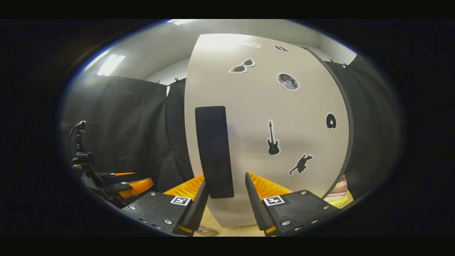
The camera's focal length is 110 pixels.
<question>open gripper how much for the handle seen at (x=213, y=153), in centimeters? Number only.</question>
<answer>3.5</answer>
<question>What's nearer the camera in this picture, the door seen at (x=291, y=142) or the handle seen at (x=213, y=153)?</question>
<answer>handle</answer>
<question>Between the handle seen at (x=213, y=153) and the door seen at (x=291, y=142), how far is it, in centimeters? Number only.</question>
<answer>11.8</answer>
